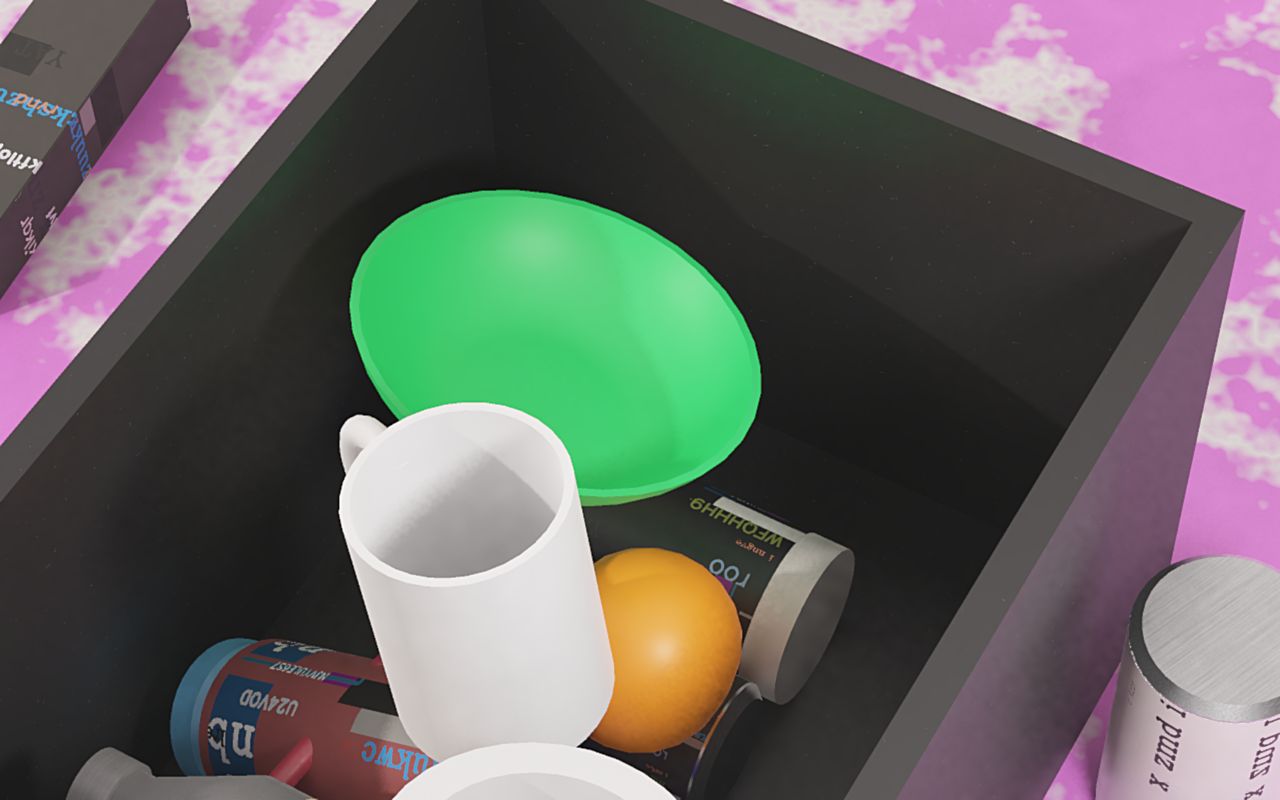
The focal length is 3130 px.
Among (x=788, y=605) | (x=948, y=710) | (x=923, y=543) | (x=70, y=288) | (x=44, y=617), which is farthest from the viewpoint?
(x=70, y=288)

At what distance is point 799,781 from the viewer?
3.757 ft

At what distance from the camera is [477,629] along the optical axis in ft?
3.064

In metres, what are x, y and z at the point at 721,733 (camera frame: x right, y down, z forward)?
(0.029, 0.117, 1.100)

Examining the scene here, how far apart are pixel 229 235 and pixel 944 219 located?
24.7 cm

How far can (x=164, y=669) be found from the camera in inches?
44.04

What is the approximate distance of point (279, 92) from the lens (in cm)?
135.4

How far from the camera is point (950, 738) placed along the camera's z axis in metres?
0.931

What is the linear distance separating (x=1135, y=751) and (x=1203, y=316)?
154 mm

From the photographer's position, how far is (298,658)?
1.075 metres

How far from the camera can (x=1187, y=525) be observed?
1.212 m

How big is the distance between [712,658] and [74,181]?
41.4 cm

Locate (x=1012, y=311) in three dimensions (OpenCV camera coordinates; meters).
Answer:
(0.131, -0.031, 1.103)

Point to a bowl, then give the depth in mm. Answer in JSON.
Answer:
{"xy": [560, 334], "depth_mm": 1106}

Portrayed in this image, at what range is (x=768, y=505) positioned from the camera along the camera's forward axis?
121.8 cm

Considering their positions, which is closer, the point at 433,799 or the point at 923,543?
the point at 433,799

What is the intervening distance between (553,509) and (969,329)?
0.211 meters

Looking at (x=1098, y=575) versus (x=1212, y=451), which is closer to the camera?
(x=1098, y=575)
